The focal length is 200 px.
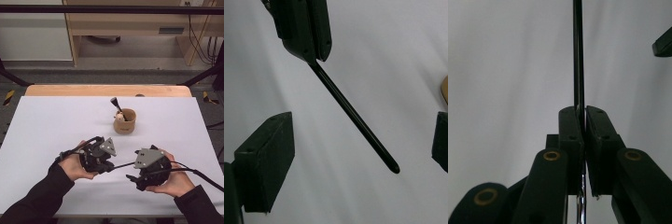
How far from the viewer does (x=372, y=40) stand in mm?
276

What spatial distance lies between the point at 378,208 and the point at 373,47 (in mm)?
196

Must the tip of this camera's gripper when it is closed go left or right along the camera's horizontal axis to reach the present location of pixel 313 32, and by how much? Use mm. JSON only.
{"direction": "left", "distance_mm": 28}

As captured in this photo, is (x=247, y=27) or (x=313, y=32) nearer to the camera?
(x=313, y=32)

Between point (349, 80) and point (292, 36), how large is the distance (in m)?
0.13

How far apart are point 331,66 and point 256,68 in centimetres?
8.3

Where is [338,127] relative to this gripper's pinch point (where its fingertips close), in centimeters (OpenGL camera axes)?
(-1.2, -0.9, -10.0)

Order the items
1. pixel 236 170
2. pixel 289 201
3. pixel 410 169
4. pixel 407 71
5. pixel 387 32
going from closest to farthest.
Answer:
pixel 236 170
pixel 289 201
pixel 410 169
pixel 407 71
pixel 387 32

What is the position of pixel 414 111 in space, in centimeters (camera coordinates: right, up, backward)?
(9.7, 0.1, -24.3)

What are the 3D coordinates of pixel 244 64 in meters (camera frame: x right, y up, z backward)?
(-0.096, 0.051, -0.217)

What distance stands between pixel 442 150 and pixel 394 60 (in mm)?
204

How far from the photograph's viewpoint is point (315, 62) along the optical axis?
0.423ft

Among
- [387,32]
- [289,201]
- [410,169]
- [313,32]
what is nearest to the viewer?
[313,32]

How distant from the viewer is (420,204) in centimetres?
19.7

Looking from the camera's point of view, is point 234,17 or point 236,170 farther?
point 234,17

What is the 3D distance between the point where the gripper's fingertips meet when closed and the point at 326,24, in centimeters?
6.2

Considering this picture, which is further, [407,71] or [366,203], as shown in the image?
[407,71]

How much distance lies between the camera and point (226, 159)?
6.90 inches

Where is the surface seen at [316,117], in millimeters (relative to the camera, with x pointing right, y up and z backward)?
(-19, -6, -210)

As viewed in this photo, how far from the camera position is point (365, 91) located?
0.24 metres

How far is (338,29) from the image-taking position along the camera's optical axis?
270mm

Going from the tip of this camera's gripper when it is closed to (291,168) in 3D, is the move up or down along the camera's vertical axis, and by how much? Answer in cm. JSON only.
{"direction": "down", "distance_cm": 4.4}

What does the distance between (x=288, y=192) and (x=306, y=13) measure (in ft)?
0.46

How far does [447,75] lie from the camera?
262mm

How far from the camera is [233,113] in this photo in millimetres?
193

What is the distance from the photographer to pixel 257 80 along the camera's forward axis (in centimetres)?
21.3

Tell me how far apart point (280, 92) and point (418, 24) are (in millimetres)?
247
